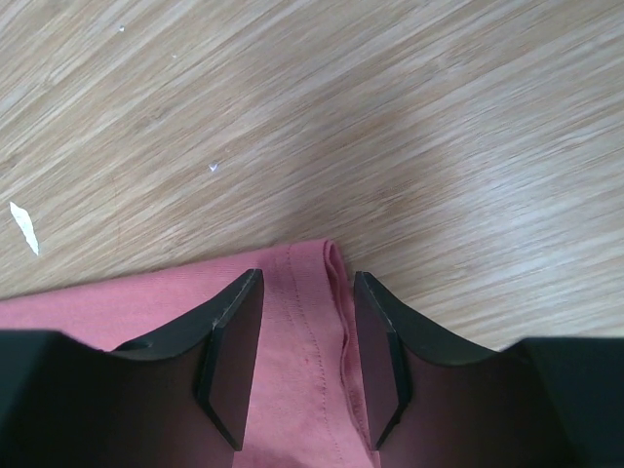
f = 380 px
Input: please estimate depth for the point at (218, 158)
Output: 16 centimeters
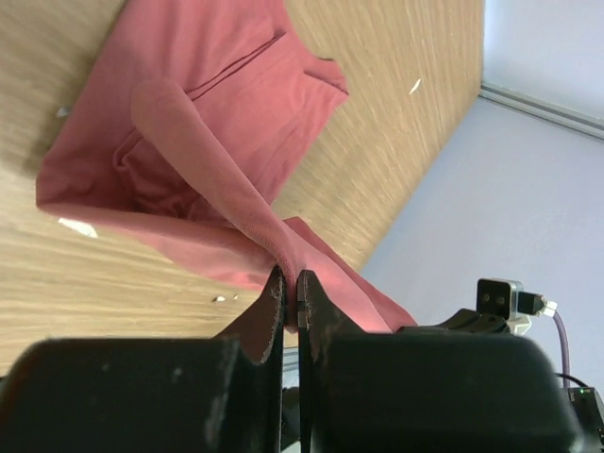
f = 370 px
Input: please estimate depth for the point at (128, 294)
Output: 35 centimeters
